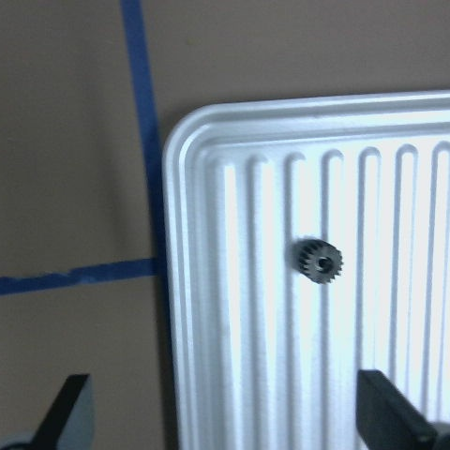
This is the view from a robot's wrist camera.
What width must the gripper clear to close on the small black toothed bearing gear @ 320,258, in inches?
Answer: roughly 0.9 in
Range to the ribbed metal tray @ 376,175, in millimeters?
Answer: roughly 231 mm
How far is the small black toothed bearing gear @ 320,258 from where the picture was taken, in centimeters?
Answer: roughly 22.4 cm
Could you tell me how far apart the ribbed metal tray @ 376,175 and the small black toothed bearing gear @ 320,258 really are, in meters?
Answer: roughly 0.054 m
